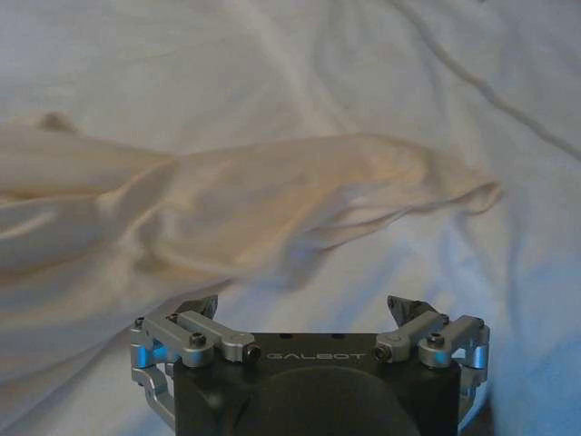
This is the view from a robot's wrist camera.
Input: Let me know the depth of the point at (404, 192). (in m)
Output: Around 0.316m
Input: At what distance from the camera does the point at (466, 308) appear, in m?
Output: Around 0.284m
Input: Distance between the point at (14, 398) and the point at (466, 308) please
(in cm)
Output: Around 34.4cm
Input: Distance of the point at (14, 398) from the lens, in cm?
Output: Around 25.1cm
